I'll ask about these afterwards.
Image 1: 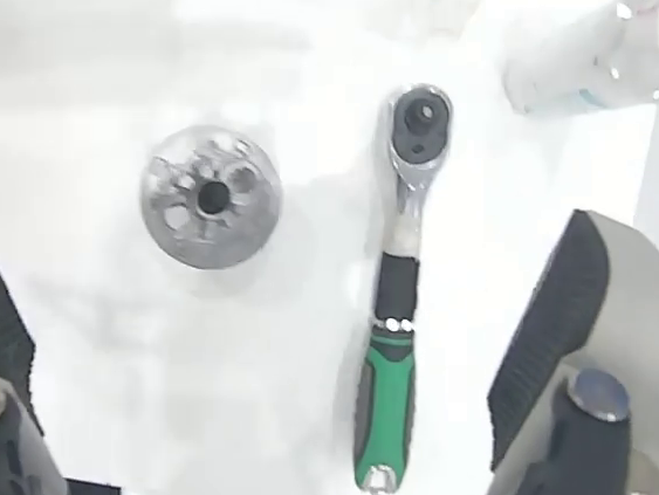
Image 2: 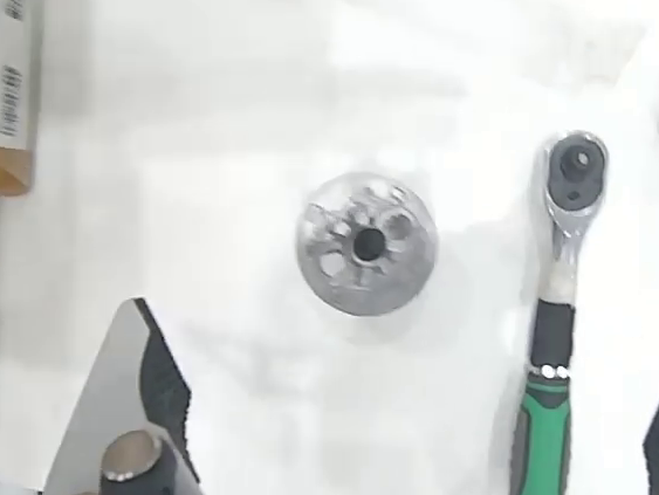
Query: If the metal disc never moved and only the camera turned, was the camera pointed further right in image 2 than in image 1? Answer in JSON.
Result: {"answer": "no"}
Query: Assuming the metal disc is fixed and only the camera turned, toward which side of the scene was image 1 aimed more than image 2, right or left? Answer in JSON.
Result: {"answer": "right"}
